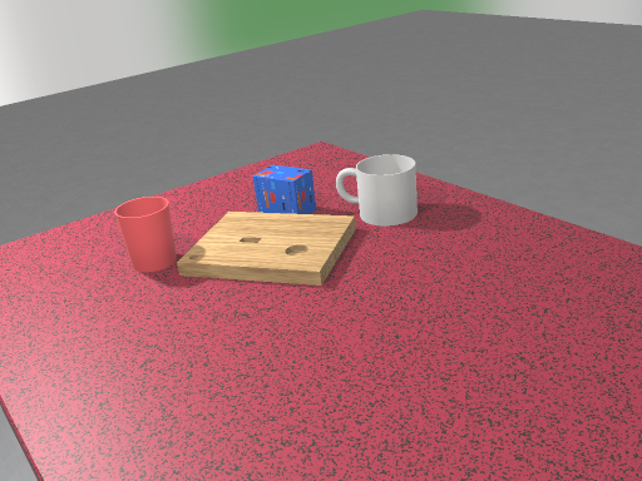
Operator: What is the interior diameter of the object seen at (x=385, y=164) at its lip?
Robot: About 7 cm.
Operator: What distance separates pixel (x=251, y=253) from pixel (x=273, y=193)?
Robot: About 14 cm.
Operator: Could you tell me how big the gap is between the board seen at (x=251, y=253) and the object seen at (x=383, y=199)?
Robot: About 2 cm.
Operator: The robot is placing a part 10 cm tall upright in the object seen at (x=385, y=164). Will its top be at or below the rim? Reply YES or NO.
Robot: NO.
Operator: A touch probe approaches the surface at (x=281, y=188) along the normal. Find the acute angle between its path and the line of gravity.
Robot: About 90°.
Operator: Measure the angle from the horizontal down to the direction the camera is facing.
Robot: About 26°.
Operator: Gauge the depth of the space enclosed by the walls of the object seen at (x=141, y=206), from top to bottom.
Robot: About 7 cm.
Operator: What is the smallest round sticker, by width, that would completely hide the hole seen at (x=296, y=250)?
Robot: About 3 cm.
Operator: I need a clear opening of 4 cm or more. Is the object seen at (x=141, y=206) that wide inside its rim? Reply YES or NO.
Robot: YES.
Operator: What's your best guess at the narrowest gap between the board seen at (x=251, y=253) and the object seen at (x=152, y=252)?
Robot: About 2 cm.
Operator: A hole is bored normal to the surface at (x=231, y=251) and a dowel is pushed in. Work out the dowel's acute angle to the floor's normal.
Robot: About 0°.
